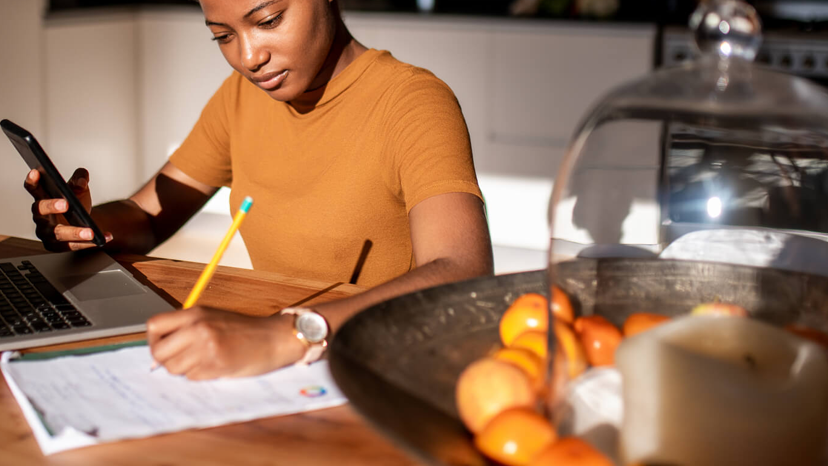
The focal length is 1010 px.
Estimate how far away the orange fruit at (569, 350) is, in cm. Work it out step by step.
Edges: (559, 321), (577, 376)
Real size: about 4.9 cm
Size in pixels = sqrt((577 - 559)^2 + (376 - 321)^2) = 58 px
Distance = focal length * real size / size in pixels = 1010 * 4.9 / 58 = 85.3 cm
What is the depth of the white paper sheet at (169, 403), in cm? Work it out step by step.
Edges: (17, 401), (332, 377)
Real size: about 28.6 cm
Size in pixels = sqrt((332 - 17)^2 + (401 - 377)^2) = 316 px
Distance = focal length * real size / size in pixels = 1010 * 28.6 / 316 = 91.4 cm
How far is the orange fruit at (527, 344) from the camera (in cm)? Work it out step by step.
Edges: (509, 344), (547, 344)
Real size: about 3.4 cm
Size in pixels = 547 - 509 = 38 px
Distance = focal length * real size / size in pixels = 1010 * 3.4 / 38 = 90.4 cm
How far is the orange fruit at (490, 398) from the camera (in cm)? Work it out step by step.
Edges: (458, 411), (528, 378)
Real size: about 6.2 cm
Size in pixels = sqrt((528 - 458)^2 + (411 - 378)^2) = 77 px
Distance = focal length * real size / size in pixels = 1010 * 6.2 / 77 = 81.3 cm
